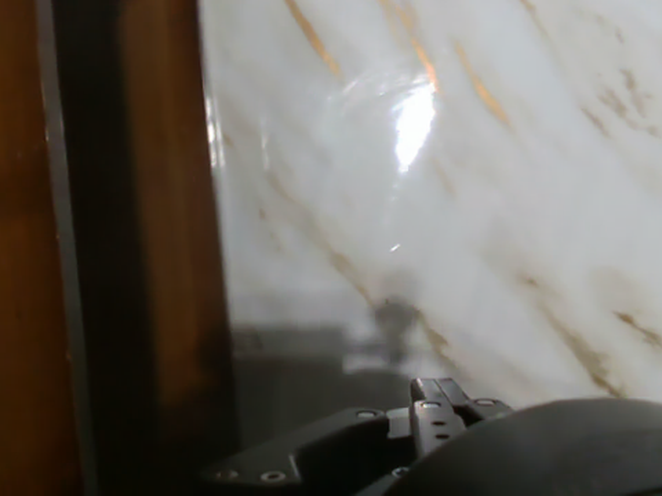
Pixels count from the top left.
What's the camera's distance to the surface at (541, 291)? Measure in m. 0.456
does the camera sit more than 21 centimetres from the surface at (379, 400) yes
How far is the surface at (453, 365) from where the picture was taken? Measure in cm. 45.9
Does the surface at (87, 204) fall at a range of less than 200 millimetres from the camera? no
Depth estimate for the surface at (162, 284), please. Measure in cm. 43.8
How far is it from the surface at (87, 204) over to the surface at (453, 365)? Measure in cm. 28.5
